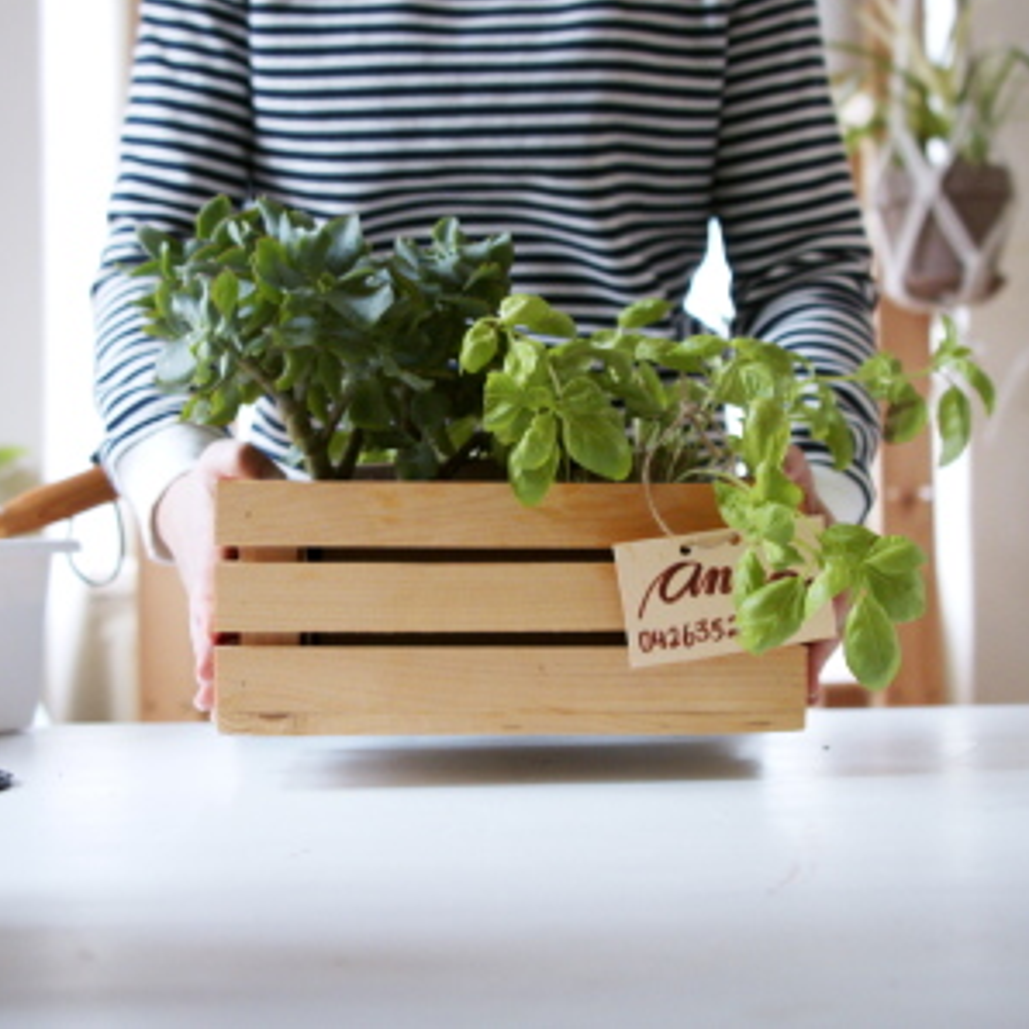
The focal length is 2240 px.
Is the wooden crate at a shallower depth than the spot at 547,70?

yes

Which has the larger distance to the camera, the white paper tag or the spot at 371,164?

the spot at 371,164

Estimate the distance from the camera to the spot at 388,578.

1.07m

Estimate depth: the spot at 754,257.

1.53m

The white paper tag located at 688,599 from the wooden crate located at 464,616, distance?

0.11m

